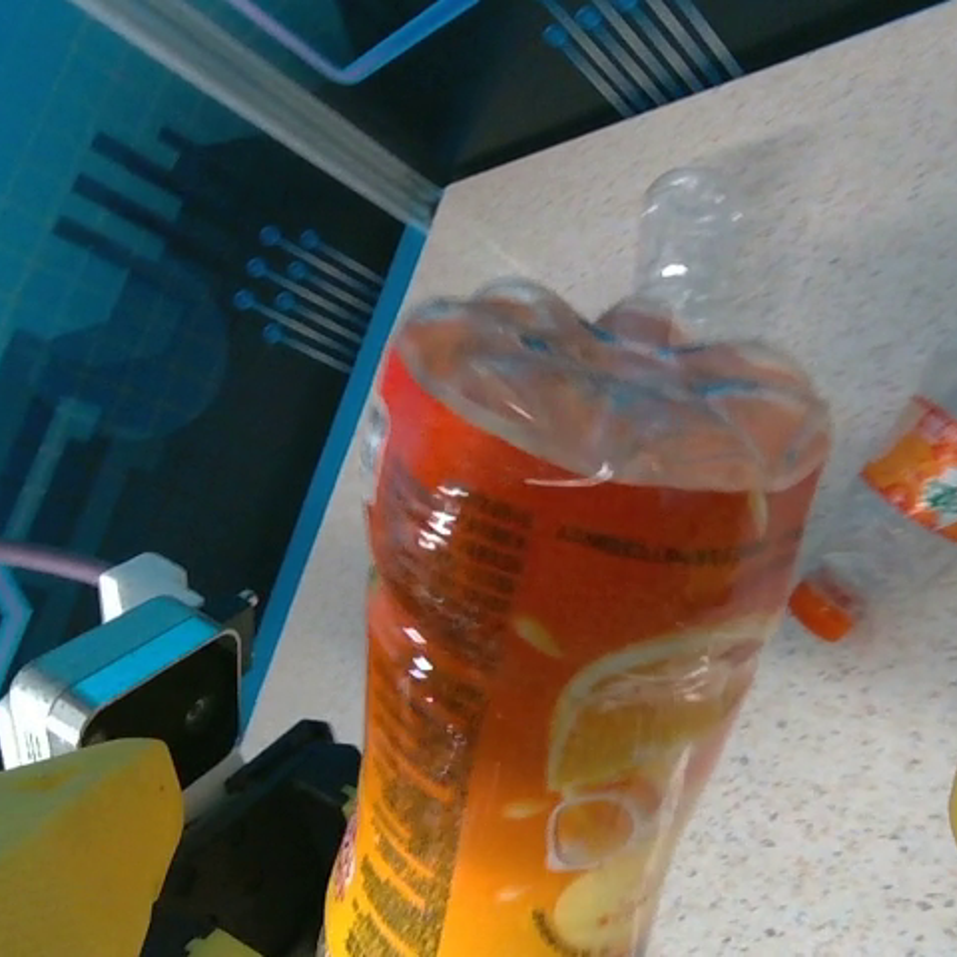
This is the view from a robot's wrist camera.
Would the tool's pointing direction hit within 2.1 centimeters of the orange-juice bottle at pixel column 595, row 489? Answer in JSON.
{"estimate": false}
